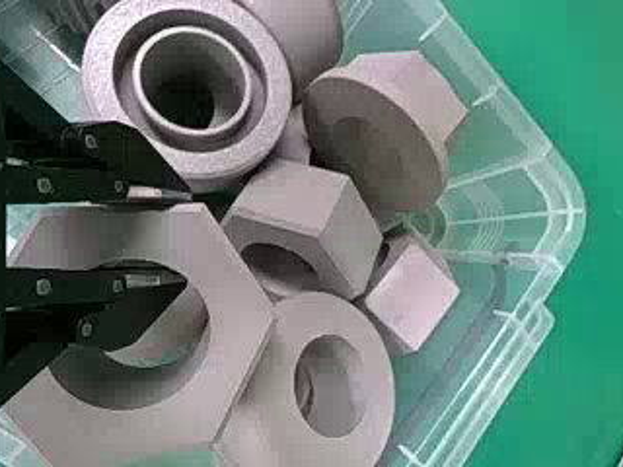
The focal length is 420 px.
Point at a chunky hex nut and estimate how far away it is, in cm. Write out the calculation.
Location: (300, 224)
Opposite edges: (263, 172), (351, 296)
Span in pixels = √((351 - 263)² + (296 - 172)²) = 152 px
Actual span ≈ 8.5 cm
Depth = focal length · actual span / span in pixels = 420 · 8.5 / 152 = 23.5 cm
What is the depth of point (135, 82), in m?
0.20
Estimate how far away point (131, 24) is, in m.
0.20
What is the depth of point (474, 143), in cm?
27.3
